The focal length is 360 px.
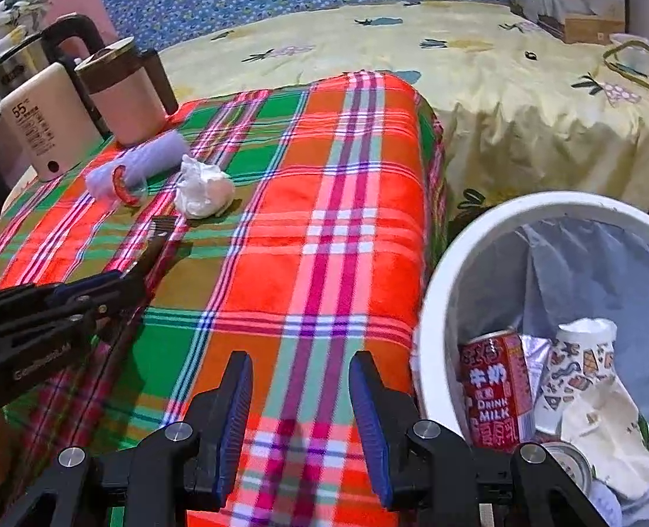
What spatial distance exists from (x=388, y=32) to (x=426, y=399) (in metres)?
1.006

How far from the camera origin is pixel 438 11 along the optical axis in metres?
0.980

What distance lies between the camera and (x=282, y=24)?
42.24 inches

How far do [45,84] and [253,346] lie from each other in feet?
1.562

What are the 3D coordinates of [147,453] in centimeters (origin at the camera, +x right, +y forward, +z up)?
(-3.8, 6.5, -4.2)

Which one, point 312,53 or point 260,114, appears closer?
point 260,114

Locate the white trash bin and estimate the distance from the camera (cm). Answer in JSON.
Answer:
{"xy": [434, 295], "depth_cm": 17.8}

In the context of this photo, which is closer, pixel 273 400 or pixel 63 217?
pixel 273 400

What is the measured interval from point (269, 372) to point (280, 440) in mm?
35

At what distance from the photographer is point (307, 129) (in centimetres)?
32.5

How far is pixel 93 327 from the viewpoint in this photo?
14.3 centimetres

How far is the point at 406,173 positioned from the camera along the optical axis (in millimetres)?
262

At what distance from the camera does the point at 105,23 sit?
1.098 metres

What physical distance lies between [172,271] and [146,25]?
59.55 inches

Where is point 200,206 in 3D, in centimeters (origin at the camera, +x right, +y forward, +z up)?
(-8.7, 24.3, 4.1)

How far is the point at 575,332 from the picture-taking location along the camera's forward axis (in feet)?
0.678

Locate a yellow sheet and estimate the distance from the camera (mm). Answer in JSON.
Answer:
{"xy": [482, 78], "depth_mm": 529}

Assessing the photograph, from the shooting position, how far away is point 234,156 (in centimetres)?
31.4

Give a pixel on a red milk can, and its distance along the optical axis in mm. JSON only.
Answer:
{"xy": [493, 388], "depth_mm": 214}

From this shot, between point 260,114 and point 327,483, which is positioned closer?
point 327,483
